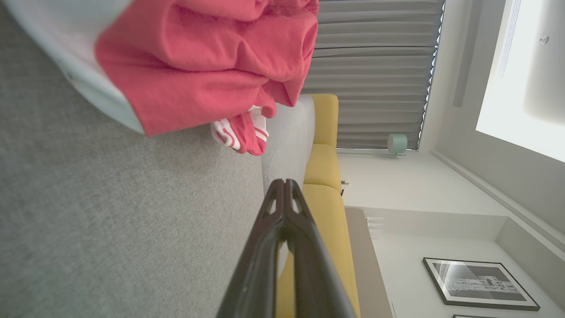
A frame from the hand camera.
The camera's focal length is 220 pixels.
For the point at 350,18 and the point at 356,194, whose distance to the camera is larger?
The point at 350,18.
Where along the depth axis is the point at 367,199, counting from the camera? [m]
2.14 m.
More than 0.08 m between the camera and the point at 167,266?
Yes.
